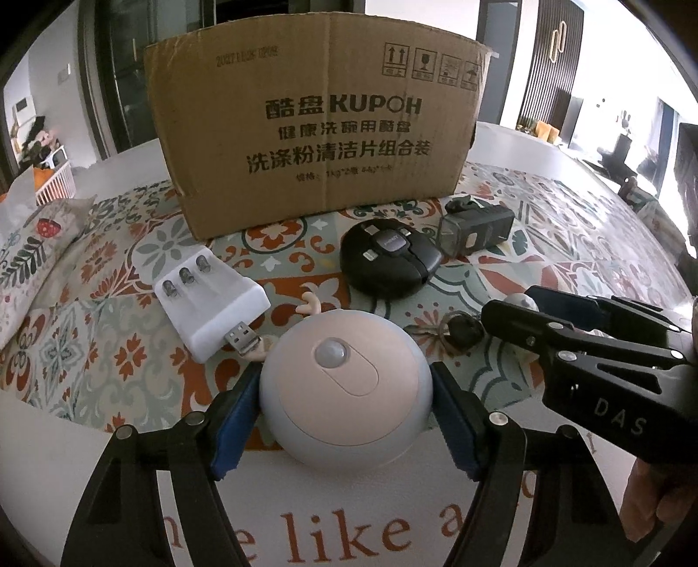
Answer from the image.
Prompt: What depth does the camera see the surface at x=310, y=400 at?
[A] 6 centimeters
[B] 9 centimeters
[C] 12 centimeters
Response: B

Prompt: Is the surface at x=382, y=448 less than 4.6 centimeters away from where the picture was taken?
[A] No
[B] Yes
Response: A

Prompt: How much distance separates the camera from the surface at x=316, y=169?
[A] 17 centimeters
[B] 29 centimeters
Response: A

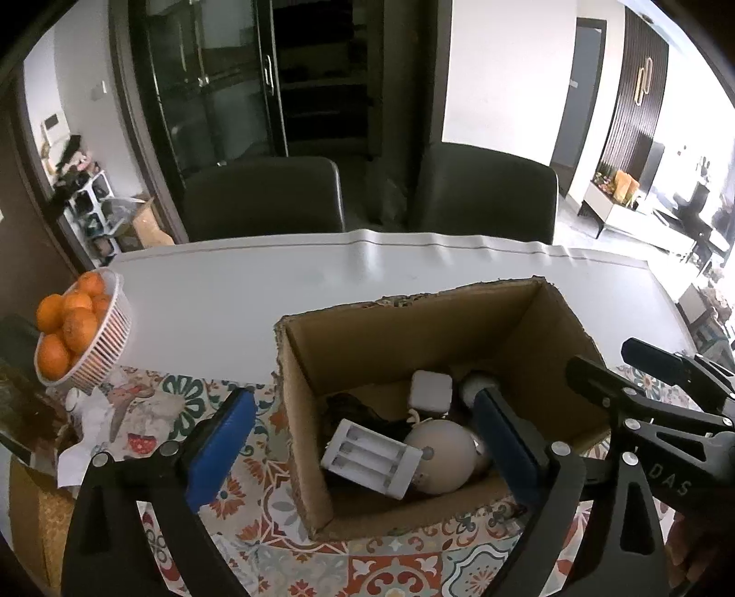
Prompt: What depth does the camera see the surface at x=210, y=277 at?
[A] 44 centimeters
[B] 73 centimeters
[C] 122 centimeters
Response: A

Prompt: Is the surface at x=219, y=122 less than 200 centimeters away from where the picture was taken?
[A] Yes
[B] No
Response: A

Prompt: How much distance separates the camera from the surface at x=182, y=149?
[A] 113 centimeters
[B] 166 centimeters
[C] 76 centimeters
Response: A

